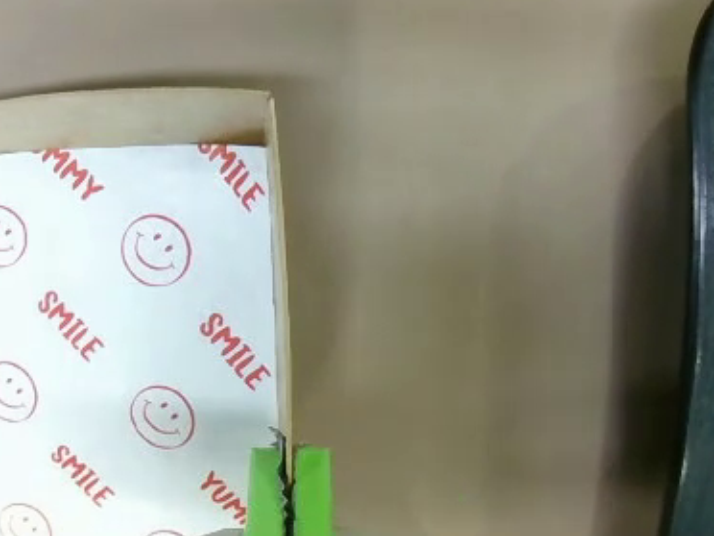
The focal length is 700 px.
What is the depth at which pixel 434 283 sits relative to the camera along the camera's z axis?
16.4 centimetres

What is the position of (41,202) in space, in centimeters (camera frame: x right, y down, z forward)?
(-7.8, -1.7, 16.0)

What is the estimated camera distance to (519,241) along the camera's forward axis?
16.2 cm

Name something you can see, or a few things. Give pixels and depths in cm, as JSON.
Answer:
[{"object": "empty box", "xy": [43, 344], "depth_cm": 16.8}]

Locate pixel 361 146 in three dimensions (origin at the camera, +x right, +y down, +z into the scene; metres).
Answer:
(0.001, -0.028, 0.159)

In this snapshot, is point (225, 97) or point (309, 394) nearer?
point (225, 97)

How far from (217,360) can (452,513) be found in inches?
2.90

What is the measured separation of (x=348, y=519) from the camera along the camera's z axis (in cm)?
17.6

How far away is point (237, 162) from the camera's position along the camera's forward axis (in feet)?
0.52

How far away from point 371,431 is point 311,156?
0.226 ft

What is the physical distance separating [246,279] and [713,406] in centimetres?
12.2

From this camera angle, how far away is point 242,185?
0.16m

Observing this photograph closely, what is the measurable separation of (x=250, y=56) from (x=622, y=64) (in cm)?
8.8

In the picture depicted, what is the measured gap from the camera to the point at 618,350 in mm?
165

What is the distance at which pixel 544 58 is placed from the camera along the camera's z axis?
0.15m

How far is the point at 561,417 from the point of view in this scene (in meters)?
0.17

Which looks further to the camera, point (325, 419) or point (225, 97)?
point (325, 419)
